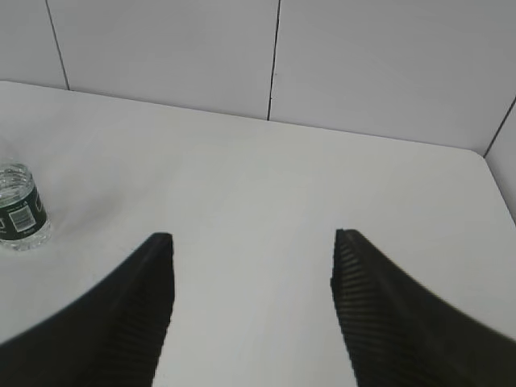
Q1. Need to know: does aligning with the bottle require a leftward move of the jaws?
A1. Yep

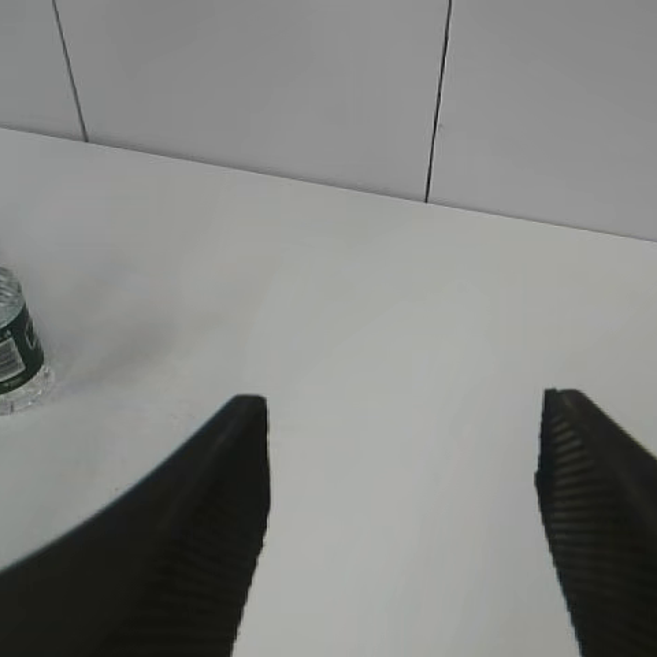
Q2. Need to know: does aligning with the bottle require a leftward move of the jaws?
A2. Yep

